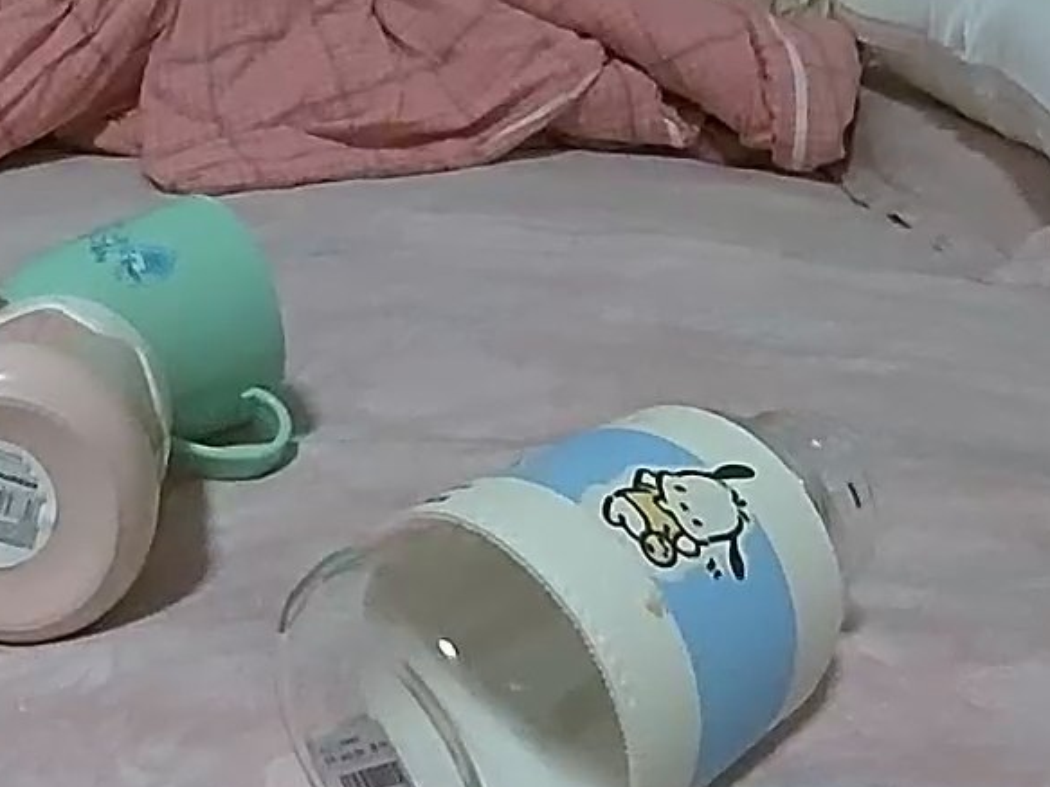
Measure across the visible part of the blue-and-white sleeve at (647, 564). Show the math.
Physical span ≈ 7.3 cm
Endpoints: (573, 436), (753, 746)
Span in pixels = √((753 − 573)² + (746 − 436)²) = 358 px
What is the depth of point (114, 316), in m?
0.312
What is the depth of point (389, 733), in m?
0.190
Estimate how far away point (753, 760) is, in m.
0.243
